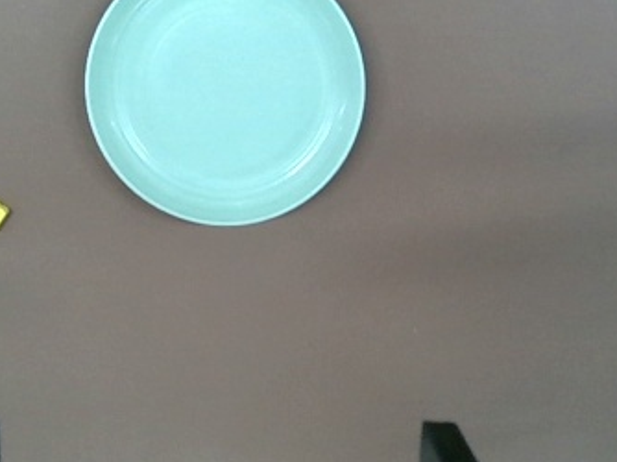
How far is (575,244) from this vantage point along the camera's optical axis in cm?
58.2

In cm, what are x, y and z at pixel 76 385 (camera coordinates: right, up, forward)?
(-19.1, -12.7, 58.6)

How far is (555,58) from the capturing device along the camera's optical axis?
1.757 feet

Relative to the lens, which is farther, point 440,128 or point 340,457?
point 340,457

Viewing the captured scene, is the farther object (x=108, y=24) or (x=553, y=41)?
(x=553, y=41)

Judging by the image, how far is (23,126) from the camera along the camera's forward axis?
519 millimetres

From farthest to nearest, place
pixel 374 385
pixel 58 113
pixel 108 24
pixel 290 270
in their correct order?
pixel 374 385 > pixel 290 270 > pixel 58 113 > pixel 108 24

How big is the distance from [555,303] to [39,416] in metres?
0.433

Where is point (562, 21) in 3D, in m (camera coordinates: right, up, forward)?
(0.187, 0.155, 0.528)

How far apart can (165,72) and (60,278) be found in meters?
0.184

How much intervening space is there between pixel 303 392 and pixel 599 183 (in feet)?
0.947

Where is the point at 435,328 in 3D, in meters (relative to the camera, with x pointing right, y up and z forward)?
(0.101, -0.078, 0.595)

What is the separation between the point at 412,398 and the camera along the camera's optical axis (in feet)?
2.010

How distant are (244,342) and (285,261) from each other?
0.077 m

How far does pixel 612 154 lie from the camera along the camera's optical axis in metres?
0.562

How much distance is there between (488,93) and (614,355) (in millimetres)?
249

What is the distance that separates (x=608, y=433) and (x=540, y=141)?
0.874 ft

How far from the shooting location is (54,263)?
0.553m

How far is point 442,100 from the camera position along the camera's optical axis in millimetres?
538

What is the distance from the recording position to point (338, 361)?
1.960 ft

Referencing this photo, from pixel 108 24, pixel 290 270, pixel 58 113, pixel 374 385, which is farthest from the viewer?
pixel 374 385

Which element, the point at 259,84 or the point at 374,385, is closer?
the point at 259,84

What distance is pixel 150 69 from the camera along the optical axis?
50.9cm
